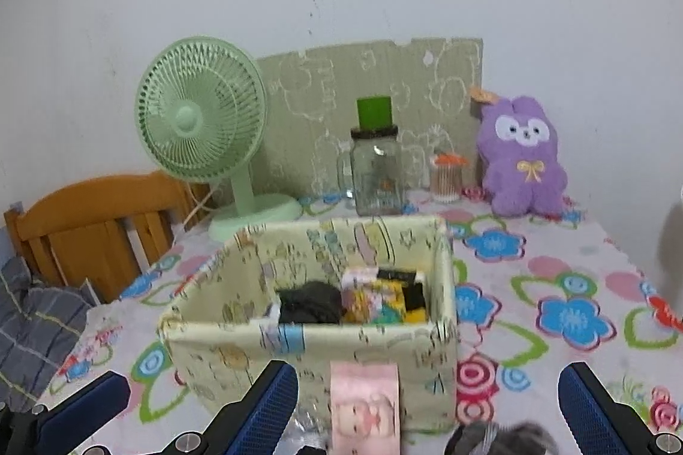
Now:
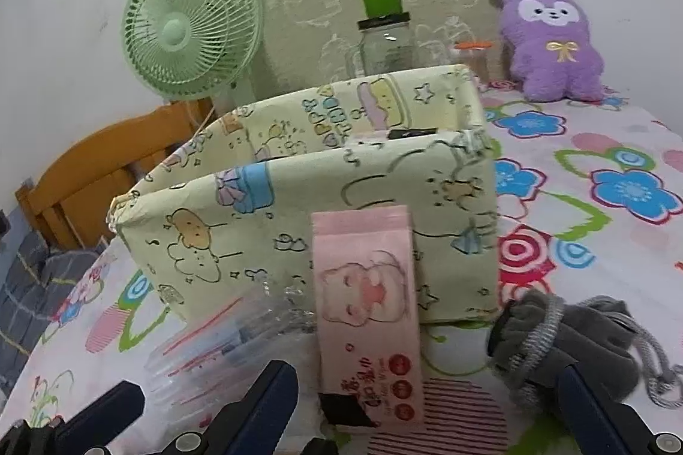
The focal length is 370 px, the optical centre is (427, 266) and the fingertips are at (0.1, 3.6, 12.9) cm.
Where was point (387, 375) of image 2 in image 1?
out of view
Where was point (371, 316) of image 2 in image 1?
[369, 433]
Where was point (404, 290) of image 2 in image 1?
[393, 418]
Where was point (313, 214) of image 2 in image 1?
[332, 364]
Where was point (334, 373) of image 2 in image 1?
out of view
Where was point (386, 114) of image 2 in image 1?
[375, 252]
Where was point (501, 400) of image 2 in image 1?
out of view
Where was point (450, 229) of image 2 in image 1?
[424, 379]
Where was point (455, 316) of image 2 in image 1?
[423, 427]
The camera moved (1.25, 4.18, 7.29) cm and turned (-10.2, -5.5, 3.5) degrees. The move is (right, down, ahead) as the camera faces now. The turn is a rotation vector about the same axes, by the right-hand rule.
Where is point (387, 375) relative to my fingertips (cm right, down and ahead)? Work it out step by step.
Same point in image 1: out of view, so can't triangulate
Depth by eye ≈ 13.8 cm
Right of the camera ≈ -1.6 cm
Down from the camera ≈ 4.2 cm
Offset = (right, down, depth) − fingertips = (-1.6, 4.2, 13.8) − (0.1, 3.6, 12.9) = (-1.7, 0.6, 0.9) cm
Between the fingers? maybe
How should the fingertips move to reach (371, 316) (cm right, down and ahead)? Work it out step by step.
Same point in image 1: (369, 433)
Lens distortion: too large to triangulate
Depth by eye ≈ 13.6 cm
Right of the camera = (x − centre x) × depth ÷ focal length = (371 − 427) × 13.6 ÷ 370 = -2.1 cm
Down from the camera = (y − centre y) × depth ÷ focal length = (316 − 266) × 13.6 ÷ 370 = 1.8 cm
Offset = (right, down, depth) − fingertips = (-2.1, 1.8, 13.6) − (0.1, 3.6, 12.9) = (-2.2, -1.8, 0.7) cm
Between the fingers? maybe
